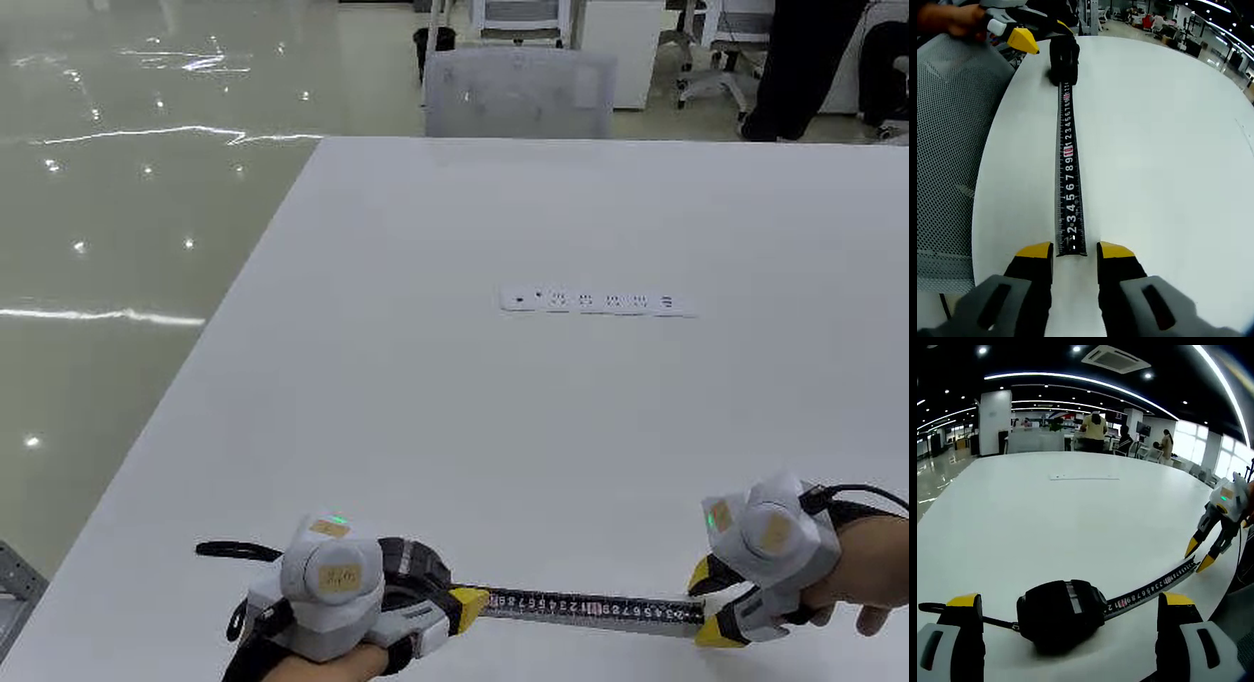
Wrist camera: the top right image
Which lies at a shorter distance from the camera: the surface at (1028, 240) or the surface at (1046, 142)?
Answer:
The surface at (1028, 240)
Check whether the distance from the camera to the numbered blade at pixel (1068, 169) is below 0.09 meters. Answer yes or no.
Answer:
No
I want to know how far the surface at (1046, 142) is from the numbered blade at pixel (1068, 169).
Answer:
Roughly 0.052 meters
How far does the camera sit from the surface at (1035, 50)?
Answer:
Roughly 0.130 meters
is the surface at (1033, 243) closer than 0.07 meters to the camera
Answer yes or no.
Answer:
No
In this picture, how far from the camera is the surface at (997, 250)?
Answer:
Roughly 0.120 meters
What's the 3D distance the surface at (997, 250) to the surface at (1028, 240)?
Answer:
Roughly 0.040 meters
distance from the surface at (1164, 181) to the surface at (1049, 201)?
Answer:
Roughly 0.132 meters
